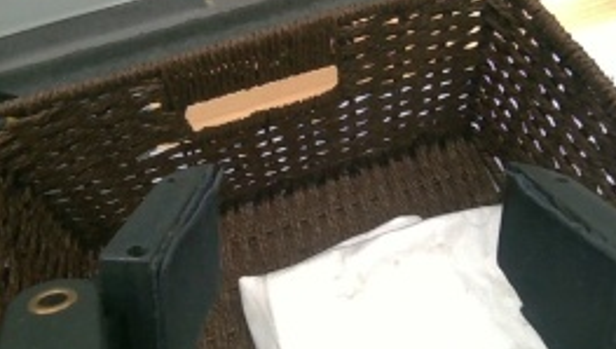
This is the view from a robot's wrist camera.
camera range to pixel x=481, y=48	0.270 meters.
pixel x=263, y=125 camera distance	0.271 meters.
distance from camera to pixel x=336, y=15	0.229 meters.
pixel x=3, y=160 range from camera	0.229 meters.
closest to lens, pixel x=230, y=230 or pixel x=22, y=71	Pixel x=230, y=230.
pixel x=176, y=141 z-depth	0.259 meters.
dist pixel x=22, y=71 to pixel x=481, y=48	1.365 meters.
